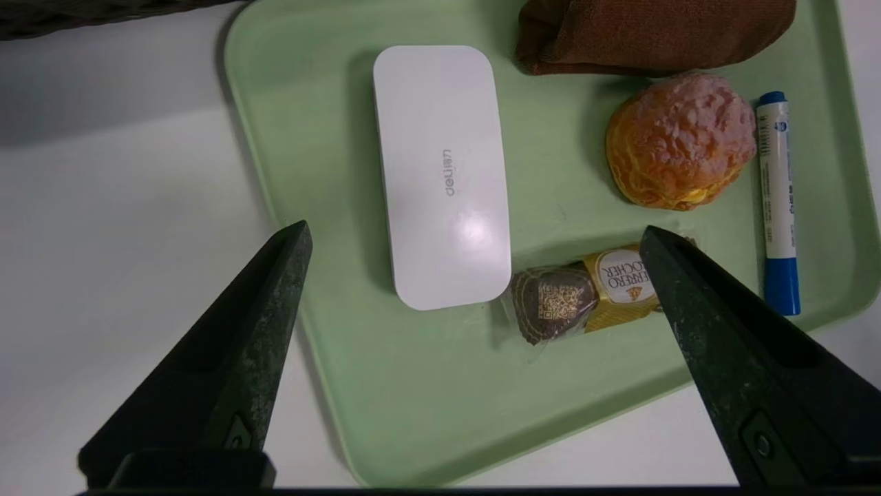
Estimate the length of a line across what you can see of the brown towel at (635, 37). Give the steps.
Real span: about 13.9 cm
Endpoints: (519, 37), (778, 37)
Span in pixels = 778 - 519 = 259 px
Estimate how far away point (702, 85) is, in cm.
22.5
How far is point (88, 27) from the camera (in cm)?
21.0
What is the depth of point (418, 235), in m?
0.22
